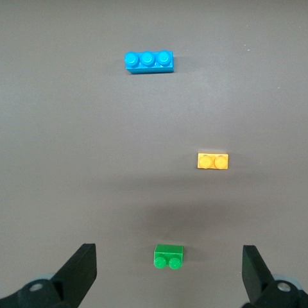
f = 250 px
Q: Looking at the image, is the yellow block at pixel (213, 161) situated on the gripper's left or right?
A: Right, no doubt.
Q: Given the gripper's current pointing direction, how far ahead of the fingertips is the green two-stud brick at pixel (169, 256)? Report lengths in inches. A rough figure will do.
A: Around 14 inches forward.
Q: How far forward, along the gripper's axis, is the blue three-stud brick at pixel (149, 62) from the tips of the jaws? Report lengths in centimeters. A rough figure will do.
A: Roughly 34 centimeters ahead of the tips.
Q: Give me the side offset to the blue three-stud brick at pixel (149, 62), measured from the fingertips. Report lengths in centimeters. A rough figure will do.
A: 6 centimeters to the left, more or less.
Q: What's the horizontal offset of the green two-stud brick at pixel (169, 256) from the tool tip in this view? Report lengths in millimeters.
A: Roughly 27 millimeters to the left.
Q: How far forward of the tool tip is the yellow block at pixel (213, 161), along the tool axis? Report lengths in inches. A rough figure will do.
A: Around 14 inches to go.
